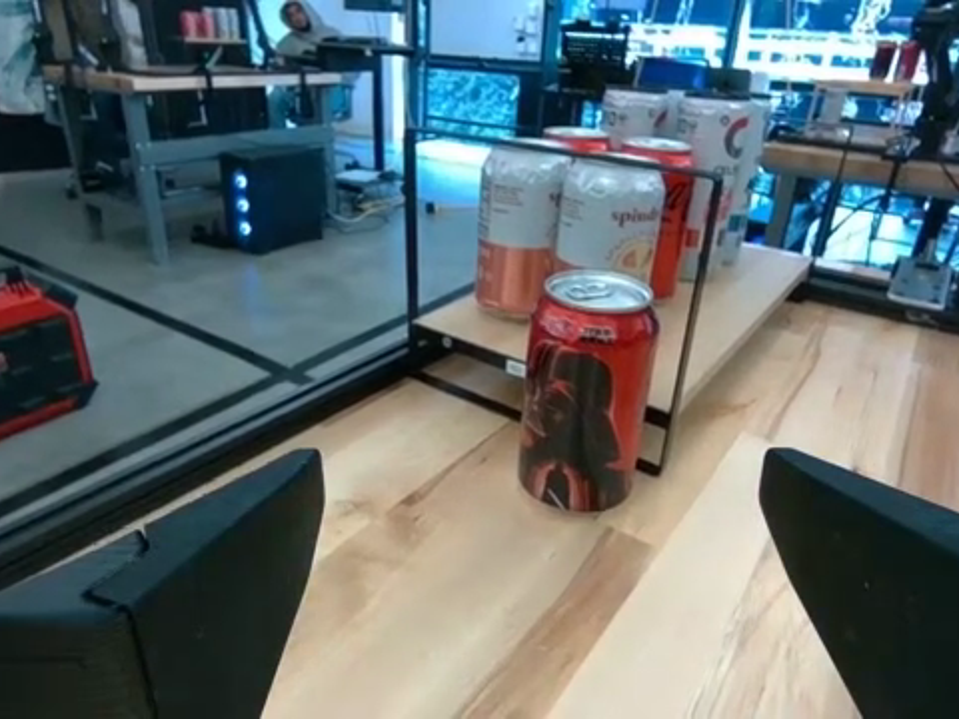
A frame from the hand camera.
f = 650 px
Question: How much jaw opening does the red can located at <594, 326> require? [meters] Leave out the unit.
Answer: 0.061

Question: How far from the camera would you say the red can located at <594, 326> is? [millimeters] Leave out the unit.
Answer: 302

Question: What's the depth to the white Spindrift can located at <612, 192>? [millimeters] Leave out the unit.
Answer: 382

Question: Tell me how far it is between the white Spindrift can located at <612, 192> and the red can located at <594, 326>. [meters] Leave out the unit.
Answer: 0.118

